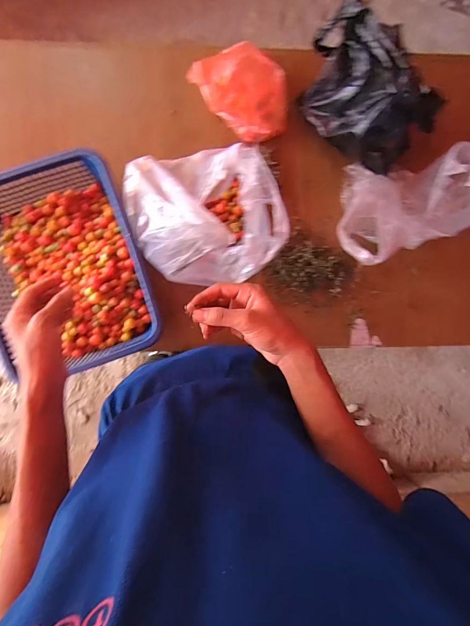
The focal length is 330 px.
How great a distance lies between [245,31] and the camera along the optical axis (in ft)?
5.071

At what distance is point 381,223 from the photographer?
50.3cm

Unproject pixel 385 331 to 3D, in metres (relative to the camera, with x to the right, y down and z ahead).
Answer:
(0.313, 0.039, 0.695)

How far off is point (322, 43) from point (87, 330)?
2.167ft

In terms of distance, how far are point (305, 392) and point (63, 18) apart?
6.055ft

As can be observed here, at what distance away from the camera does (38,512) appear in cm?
33.1

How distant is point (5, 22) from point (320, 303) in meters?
1.732

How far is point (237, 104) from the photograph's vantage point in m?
0.593

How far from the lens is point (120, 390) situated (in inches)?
17.32

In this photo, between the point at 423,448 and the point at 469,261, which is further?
the point at 423,448

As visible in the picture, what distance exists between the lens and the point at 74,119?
2.137 ft

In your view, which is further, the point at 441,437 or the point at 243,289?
the point at 441,437

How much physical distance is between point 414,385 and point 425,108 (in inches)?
49.80

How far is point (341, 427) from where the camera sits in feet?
1.178

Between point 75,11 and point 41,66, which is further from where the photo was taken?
point 75,11

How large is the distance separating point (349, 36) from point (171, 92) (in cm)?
32.3

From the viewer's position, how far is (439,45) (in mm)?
1502

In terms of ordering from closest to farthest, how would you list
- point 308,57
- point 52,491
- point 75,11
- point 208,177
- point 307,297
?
point 52,491, point 208,177, point 307,297, point 308,57, point 75,11

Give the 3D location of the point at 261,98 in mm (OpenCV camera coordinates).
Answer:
(47, -388, 599)

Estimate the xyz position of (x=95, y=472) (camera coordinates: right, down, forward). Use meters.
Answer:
(-0.134, 0.153, 0.309)

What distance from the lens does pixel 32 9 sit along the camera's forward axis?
53.12 inches

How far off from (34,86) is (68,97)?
0.066m

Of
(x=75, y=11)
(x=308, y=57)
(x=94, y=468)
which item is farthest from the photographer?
(x=75, y=11)
